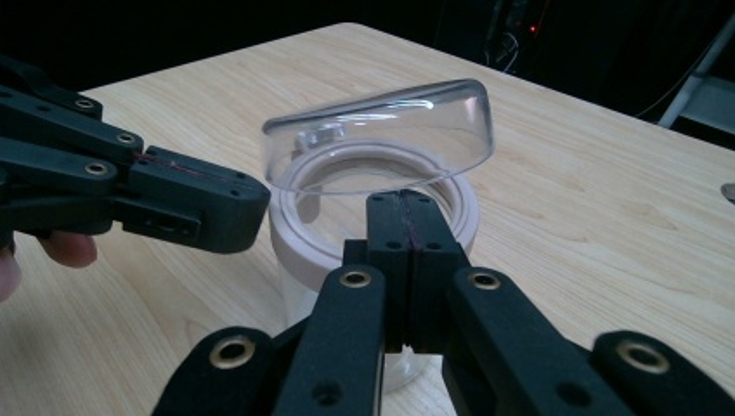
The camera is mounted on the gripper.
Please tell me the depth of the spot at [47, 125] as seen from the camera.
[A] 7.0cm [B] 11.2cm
[B]
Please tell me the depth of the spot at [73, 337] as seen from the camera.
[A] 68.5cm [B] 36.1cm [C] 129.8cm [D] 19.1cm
[D]
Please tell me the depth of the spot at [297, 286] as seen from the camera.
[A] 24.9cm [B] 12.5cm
[B]
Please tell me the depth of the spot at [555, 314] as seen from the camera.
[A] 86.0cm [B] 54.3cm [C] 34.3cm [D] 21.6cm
[D]
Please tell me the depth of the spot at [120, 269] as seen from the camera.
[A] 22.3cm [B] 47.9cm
[A]
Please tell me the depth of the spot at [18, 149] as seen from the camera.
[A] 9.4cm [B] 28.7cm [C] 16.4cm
[A]
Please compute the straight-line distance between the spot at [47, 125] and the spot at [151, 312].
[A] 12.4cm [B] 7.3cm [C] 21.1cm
[A]
